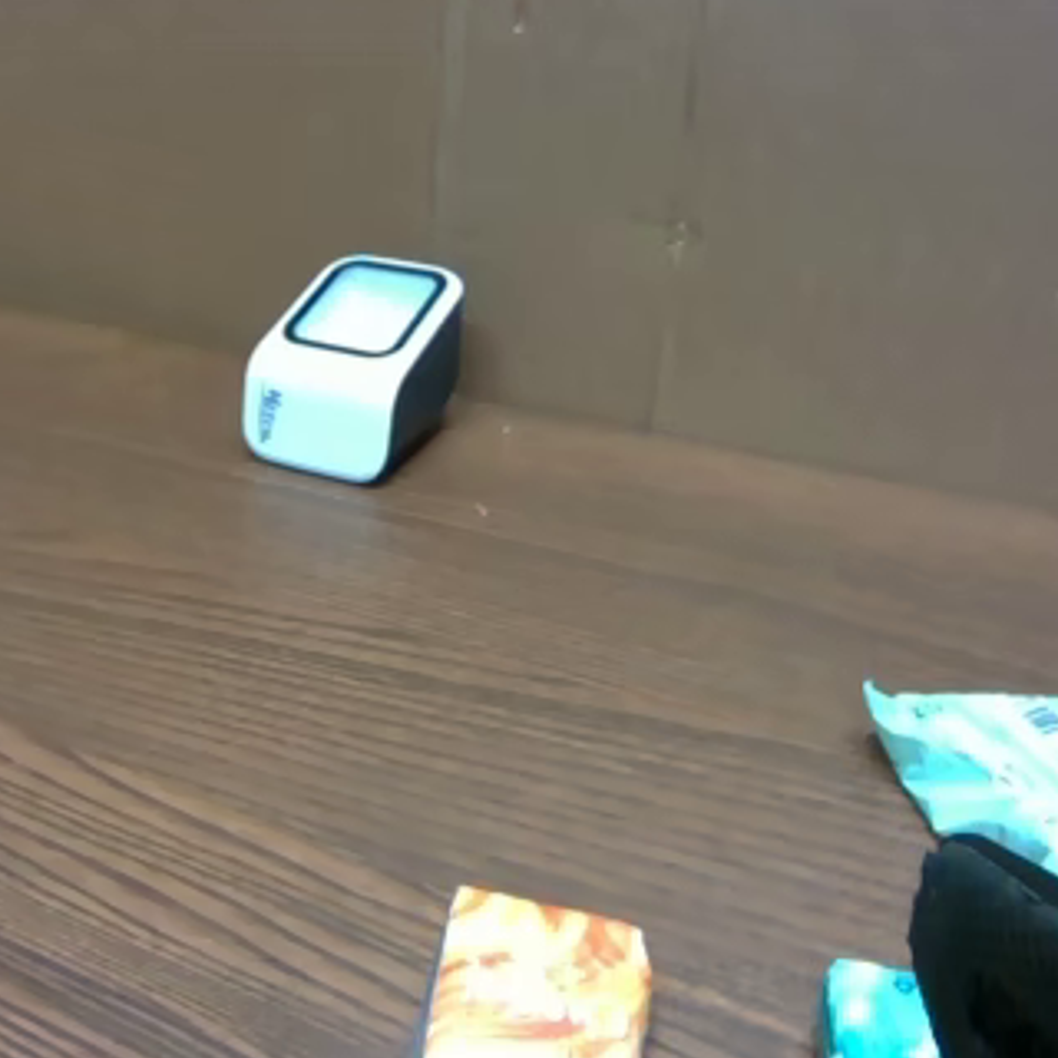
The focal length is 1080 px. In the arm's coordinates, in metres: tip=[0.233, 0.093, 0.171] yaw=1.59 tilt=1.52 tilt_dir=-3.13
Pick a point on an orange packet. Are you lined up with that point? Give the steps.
Orange packet: at (540, 970)
Spot straight below the gripper: below the picture
Gap right in the picture ≈ 0.038 m
Gap up in the picture ≈ 0.115 m
Picture right, in the arm's axes = (cos(yaw), sin(yaw)) = (cos(1.59), sin(1.59)) = (-0.019, 1.000)
Picture up, in the arm's axes = (-sin(yaw), cos(yaw)) = (-1.000, -0.019)
Move = gap right × picture right + gap up × picture up = 0.038 × (-0.019, 1.000) + 0.115 × (-1.000, -0.019) = (-0.116, 0.036) m
Target = tip + move = (0.233, 0.093) + (-0.116, 0.036) = (0.117, 0.129) m
Length of the move = √((-0.116)² + 0.036²) = 0.121 m
Lined up (within 0.02 m)? 0.121 ≥ 0.02, so no
